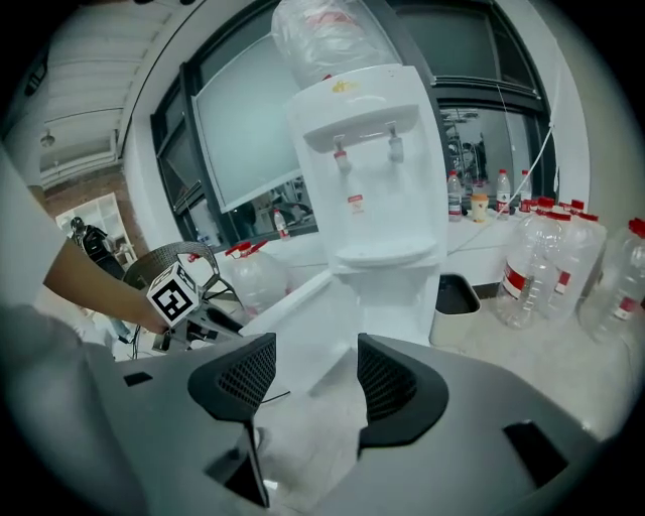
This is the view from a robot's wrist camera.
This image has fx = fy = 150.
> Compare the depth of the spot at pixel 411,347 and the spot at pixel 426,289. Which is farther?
The spot at pixel 426,289.
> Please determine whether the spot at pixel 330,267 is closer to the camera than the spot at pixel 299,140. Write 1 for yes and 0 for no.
0
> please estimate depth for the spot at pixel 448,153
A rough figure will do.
52 cm.
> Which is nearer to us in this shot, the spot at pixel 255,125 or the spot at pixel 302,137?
The spot at pixel 302,137.
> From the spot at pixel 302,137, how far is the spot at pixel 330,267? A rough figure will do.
32 cm.
